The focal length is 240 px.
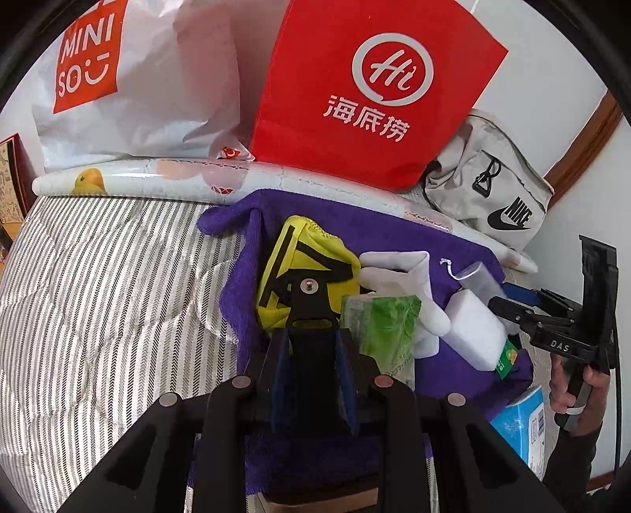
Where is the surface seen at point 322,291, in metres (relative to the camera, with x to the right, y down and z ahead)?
(0.006, 0.010, 0.139)

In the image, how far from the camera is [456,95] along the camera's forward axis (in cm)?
17.5

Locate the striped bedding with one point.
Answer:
(98,296)

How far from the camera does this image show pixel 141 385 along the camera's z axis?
0.119 metres

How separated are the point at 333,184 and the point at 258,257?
0.110 metres

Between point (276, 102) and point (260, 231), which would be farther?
point (276, 102)

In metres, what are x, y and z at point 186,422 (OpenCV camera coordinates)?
(-0.041, 0.048, 0.060)

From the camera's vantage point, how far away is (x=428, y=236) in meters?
0.247

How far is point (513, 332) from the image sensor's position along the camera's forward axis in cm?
19.3

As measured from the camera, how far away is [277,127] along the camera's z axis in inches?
8.79

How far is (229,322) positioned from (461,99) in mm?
320

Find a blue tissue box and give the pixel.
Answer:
(520, 422)

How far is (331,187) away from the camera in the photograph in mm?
215

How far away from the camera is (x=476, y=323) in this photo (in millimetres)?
192

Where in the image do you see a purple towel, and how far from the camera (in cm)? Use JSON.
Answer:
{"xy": [394, 236], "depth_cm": 23.4}

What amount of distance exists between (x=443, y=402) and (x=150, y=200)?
0.852ft

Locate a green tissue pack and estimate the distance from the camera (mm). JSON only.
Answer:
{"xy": [382, 327], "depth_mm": 116}

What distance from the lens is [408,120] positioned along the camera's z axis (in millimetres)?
212

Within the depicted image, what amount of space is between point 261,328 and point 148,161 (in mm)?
177

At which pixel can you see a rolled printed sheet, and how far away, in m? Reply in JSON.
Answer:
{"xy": [157, 180], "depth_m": 0.166}

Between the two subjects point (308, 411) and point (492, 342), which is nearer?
point (308, 411)

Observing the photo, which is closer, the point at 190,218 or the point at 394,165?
the point at 190,218

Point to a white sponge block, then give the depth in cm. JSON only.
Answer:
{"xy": [473, 331], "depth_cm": 19.0}
